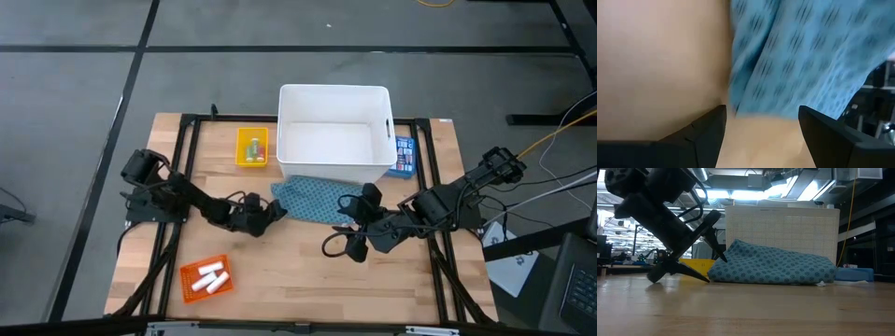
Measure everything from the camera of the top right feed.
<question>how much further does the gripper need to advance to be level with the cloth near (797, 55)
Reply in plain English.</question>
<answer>In the pointing direction, the distance still to close between the jaws and the cloth near (797, 55) is 10 millimeters.</answer>
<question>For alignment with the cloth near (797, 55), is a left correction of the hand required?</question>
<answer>No</answer>
